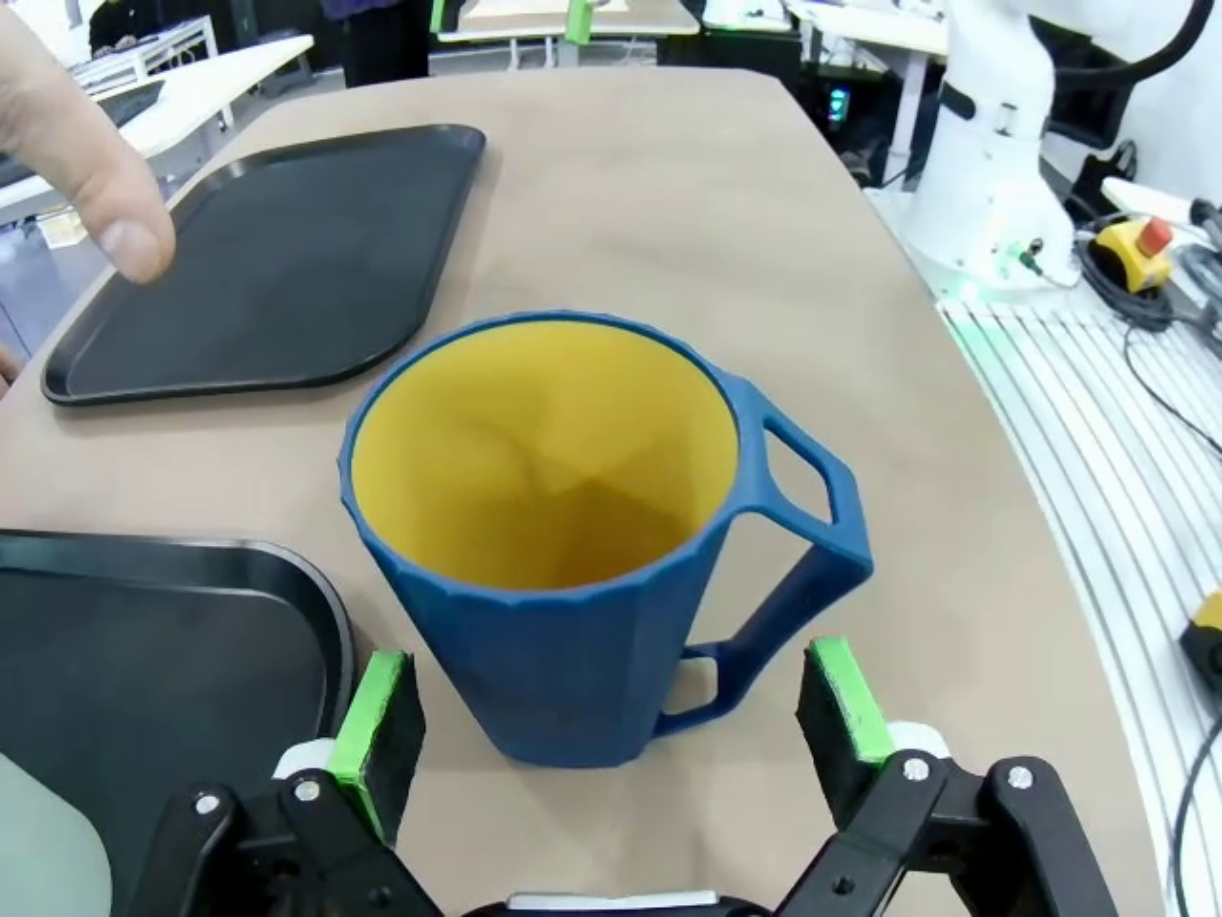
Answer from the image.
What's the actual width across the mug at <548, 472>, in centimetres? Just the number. 8.4
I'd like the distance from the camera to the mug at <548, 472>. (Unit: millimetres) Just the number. 183
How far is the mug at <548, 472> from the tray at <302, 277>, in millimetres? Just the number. 295
